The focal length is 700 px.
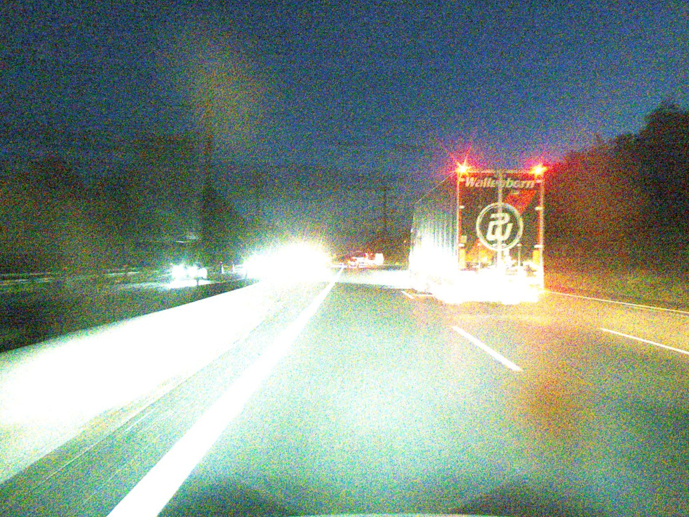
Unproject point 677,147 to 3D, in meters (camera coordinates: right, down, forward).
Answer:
(22.96, -7.31, 47.40)

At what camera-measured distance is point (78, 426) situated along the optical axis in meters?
6.02

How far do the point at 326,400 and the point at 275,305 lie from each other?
1639 centimetres

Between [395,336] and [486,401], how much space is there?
6.51 meters

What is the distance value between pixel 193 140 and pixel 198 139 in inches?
4.9

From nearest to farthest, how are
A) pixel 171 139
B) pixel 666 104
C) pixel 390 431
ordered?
pixel 390 431 → pixel 171 139 → pixel 666 104

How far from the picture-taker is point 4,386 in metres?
5.15

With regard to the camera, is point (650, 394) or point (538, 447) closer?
point (538, 447)

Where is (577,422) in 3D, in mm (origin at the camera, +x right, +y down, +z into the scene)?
(2248, 1505, 6683)

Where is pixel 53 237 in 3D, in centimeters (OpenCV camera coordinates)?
(-2413, -169, 5901)

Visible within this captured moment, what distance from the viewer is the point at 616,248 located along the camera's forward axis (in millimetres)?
48673

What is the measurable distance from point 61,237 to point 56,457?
57.3 meters

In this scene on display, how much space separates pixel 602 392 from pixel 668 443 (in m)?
2.39

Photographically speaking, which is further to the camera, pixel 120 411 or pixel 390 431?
pixel 120 411

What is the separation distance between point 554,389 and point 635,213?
44.6 meters

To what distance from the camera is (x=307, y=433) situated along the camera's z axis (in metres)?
6.17

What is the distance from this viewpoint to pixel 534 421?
668cm

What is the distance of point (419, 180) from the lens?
19.1m

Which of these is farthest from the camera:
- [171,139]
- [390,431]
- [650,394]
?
[171,139]

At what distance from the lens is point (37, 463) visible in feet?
17.1

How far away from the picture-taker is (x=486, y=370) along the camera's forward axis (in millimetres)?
9939

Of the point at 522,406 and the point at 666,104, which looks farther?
the point at 666,104

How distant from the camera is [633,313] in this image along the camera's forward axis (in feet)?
70.1
